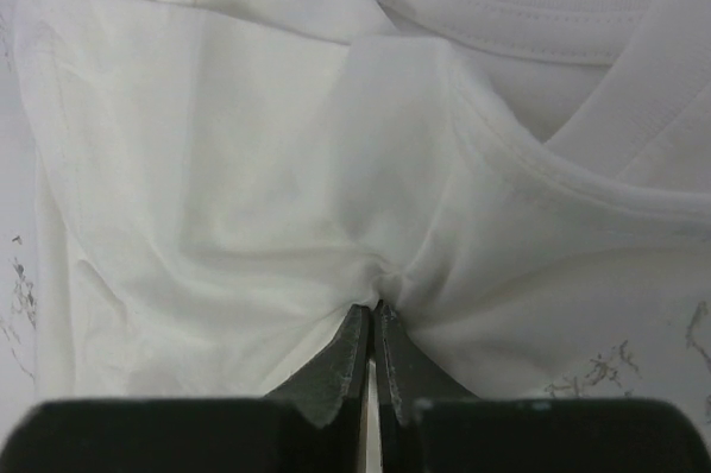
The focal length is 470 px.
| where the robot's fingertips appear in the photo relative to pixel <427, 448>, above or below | above |
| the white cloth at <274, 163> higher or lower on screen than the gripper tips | higher |
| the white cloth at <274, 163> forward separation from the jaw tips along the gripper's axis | 4 cm |
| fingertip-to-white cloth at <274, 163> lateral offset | 3 cm left |
